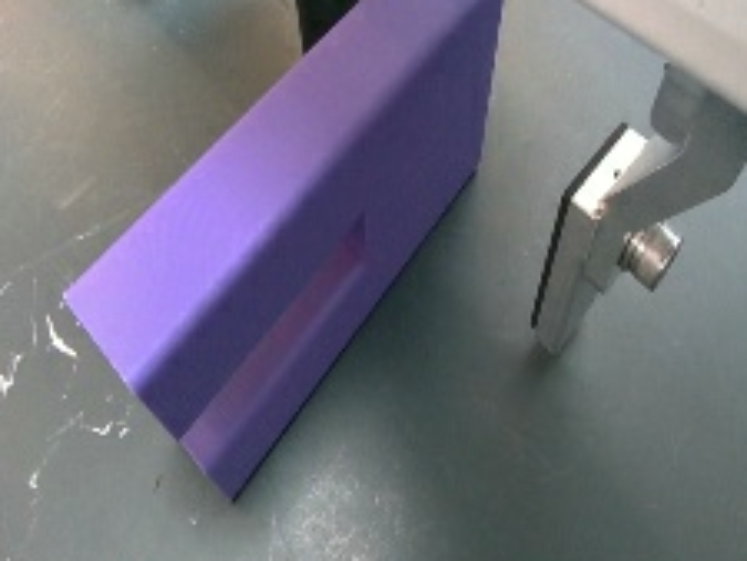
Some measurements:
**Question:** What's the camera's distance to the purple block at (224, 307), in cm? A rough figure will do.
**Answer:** The purple block at (224, 307) sits about 9 centimetres away.

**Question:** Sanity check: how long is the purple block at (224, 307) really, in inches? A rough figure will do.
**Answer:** Looks like 4 inches.

